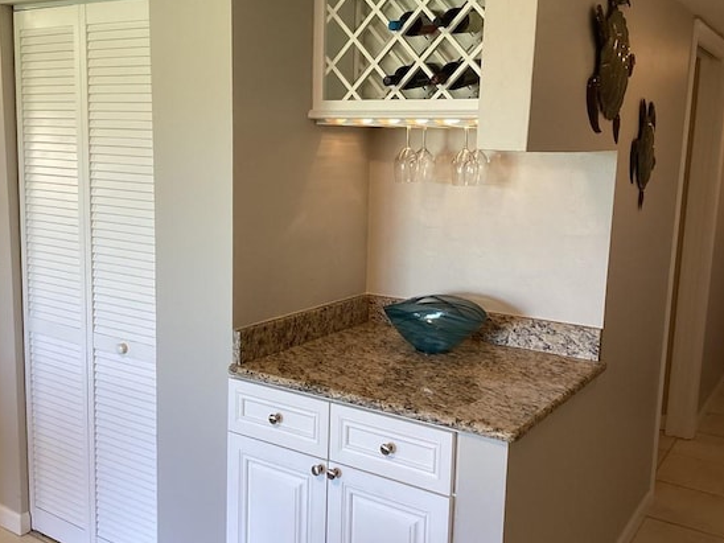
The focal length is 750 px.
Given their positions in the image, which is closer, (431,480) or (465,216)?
(431,480)

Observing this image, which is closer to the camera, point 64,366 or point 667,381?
point 64,366

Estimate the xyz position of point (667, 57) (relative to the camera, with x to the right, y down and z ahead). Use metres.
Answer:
(1.05, -0.74, 2.62)

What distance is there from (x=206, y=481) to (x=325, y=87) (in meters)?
1.26

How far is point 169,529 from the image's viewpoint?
240 centimetres

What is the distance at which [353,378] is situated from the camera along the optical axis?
6.75ft

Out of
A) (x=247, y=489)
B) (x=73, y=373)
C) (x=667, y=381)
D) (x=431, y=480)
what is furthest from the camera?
(x=667, y=381)

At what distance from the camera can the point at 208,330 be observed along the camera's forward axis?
2.19 meters

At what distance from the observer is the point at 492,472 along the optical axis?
1769 mm

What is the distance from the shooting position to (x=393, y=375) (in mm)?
2098

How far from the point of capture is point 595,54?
6.56 feet

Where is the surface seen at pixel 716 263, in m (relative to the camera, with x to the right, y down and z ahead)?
(1.91, -0.04, 4.10)

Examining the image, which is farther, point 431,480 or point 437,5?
point 437,5

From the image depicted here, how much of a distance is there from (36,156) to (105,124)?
365mm

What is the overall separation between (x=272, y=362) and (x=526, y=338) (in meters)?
0.83

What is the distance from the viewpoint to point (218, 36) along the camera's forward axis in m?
2.03

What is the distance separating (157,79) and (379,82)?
2.14 feet

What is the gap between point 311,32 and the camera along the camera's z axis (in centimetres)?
230

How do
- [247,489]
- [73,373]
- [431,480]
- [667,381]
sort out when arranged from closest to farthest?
[431,480]
[247,489]
[73,373]
[667,381]

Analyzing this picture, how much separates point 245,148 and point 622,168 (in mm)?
1141

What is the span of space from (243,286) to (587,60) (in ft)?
3.64

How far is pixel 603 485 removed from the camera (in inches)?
100

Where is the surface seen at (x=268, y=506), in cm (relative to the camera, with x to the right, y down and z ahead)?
(-27, 67, 214)
